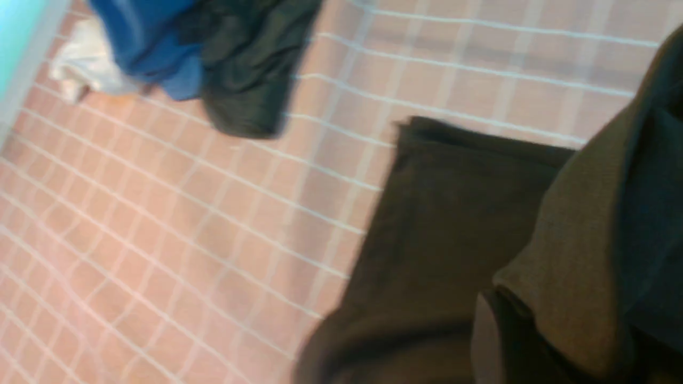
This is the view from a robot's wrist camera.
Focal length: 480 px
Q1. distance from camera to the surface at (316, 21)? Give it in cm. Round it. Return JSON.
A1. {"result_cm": 48}

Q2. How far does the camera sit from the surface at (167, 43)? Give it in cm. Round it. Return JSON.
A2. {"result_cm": 53}

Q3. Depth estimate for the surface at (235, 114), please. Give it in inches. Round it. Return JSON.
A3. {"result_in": 20}

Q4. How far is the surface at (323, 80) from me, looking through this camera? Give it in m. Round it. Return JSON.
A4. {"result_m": 0.46}

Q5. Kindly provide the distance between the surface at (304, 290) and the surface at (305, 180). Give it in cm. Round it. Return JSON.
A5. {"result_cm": 10}

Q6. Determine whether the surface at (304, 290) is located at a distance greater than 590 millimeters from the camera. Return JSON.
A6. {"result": false}

